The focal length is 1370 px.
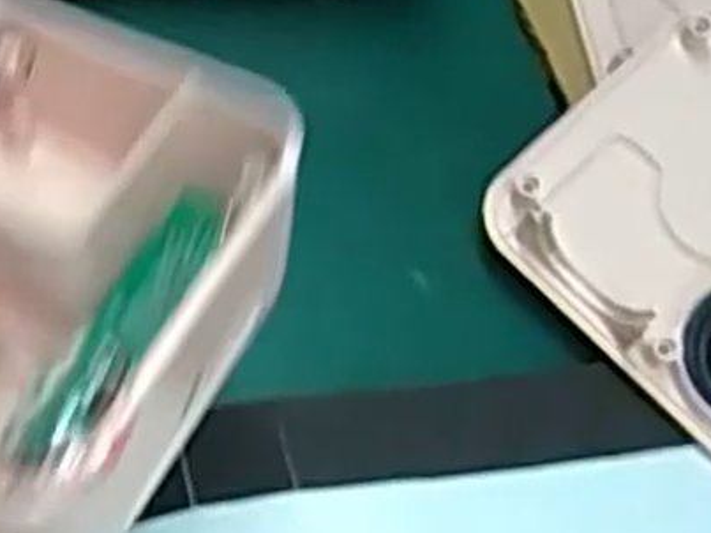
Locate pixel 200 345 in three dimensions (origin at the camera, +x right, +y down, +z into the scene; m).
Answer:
(-0.029, 0.014, 0.250)

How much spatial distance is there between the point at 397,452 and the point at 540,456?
0.037 metres

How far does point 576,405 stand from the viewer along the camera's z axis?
353 millimetres

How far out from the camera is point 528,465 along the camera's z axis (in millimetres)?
340

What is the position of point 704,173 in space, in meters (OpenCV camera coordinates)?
(0.091, -0.025, 0.373)

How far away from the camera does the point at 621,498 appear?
1.117 feet

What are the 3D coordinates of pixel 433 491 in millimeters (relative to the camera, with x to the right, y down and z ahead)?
(18, 53, 330)

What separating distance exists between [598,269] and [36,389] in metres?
0.168

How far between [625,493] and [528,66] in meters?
0.130

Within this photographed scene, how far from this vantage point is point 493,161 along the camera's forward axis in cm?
37.9

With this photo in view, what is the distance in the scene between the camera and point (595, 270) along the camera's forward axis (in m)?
0.355

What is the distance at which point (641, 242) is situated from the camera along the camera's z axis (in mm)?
365

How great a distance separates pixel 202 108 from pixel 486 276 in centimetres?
13.0

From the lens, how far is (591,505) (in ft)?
1.110

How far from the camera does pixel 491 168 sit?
378 millimetres

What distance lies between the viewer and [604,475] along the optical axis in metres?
0.343
